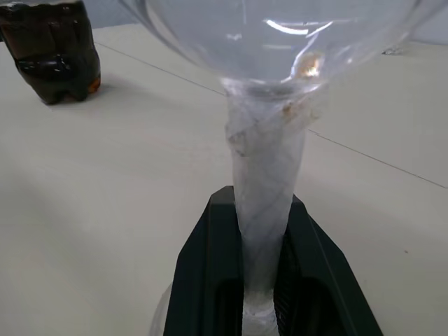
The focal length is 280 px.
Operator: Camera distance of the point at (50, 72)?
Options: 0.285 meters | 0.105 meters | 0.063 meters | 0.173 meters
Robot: 0.285 meters
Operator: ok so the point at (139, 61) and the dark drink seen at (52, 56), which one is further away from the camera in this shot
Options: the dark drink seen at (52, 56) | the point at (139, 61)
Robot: the point at (139, 61)
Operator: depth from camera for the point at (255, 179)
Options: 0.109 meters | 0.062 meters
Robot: 0.062 meters
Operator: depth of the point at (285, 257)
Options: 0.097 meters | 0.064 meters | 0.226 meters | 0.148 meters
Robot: 0.064 meters
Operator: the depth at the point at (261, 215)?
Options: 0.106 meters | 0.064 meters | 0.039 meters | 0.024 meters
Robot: 0.064 meters
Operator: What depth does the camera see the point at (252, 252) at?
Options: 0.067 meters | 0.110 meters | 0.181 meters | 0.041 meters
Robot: 0.067 meters
